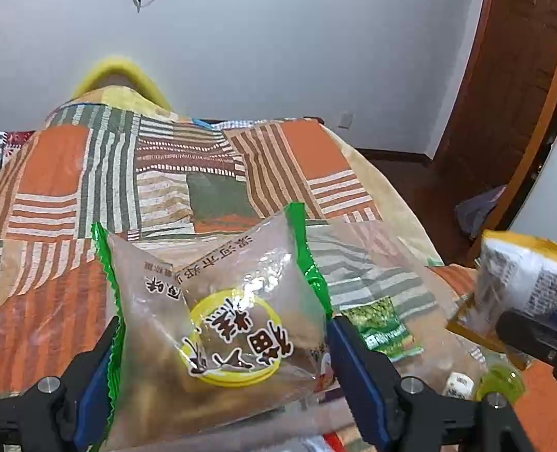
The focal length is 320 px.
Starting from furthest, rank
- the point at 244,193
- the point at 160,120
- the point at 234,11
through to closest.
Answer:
the point at 234,11 > the point at 160,120 > the point at 244,193

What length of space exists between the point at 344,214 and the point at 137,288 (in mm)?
499

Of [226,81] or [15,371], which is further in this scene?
[226,81]

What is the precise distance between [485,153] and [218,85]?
1704 mm

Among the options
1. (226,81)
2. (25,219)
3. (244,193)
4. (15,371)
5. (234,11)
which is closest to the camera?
(15,371)

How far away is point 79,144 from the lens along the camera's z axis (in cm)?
50.5

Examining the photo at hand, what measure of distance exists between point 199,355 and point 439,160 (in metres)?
2.46

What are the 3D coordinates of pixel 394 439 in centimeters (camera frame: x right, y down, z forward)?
(2.9, 4.9, 5.9)

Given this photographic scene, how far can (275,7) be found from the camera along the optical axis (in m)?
1.25

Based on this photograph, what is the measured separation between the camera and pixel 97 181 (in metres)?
0.47

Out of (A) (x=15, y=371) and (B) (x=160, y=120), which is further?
(B) (x=160, y=120)

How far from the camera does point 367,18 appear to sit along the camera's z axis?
1.42m

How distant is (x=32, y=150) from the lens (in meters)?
0.46

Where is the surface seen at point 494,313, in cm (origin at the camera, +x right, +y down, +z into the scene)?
(11.8, 4.4, 13.8)

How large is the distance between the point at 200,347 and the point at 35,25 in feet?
4.99

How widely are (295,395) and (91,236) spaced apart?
427 millimetres

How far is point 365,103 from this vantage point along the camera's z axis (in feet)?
5.91

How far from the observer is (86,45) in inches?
40.32

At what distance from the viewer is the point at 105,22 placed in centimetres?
99.7

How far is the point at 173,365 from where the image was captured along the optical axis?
0.277 feet

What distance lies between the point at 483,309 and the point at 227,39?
148.1 centimetres

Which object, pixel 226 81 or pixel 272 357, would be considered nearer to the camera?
pixel 272 357

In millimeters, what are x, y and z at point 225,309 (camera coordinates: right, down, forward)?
(-16, 26, 95)
